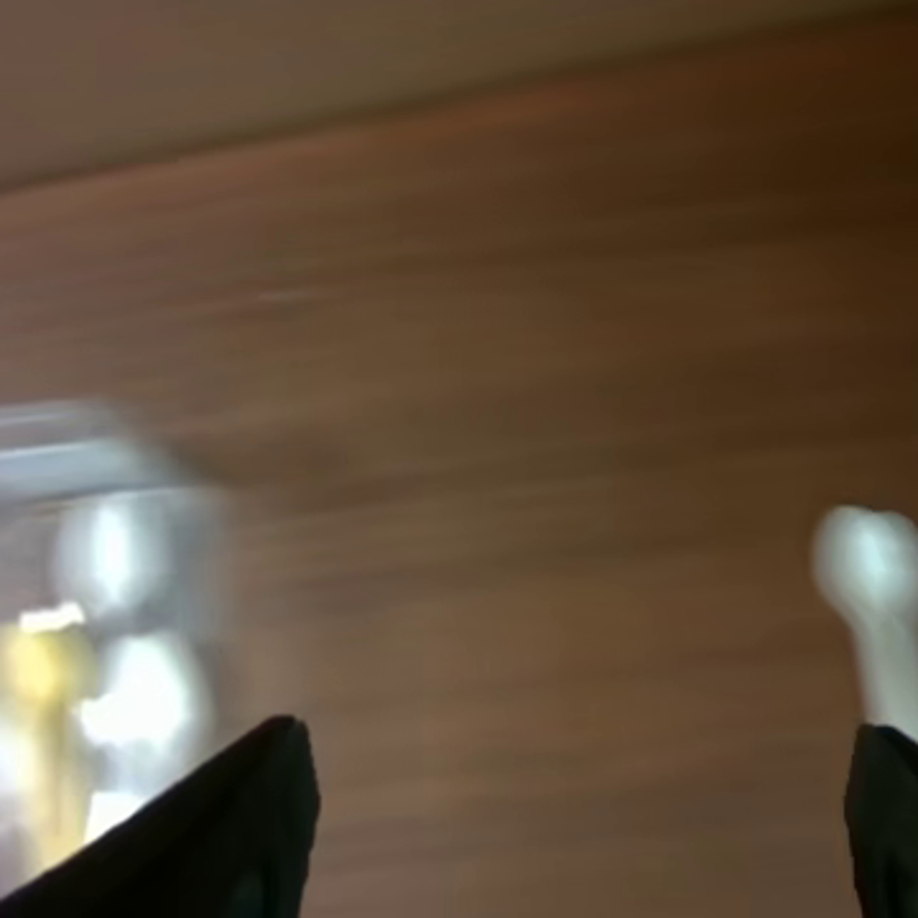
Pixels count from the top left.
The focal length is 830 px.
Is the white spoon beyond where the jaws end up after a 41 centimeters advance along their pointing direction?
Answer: No
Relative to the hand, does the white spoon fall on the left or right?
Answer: right
